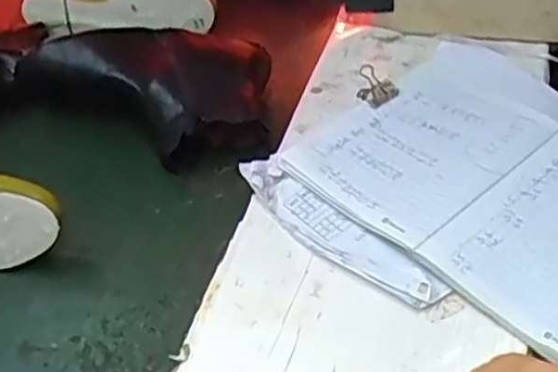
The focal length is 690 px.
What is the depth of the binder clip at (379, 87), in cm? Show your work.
Edge pixels: (360, 67), (396, 96)
Real size: about 4.4 cm
Size in pixels = sqrt((396 - 360)^2 + (96 - 67)^2) = 46 px
Depth = focal length * real size / size in pixels = 690 * 4.4 / 46 = 66.0 cm
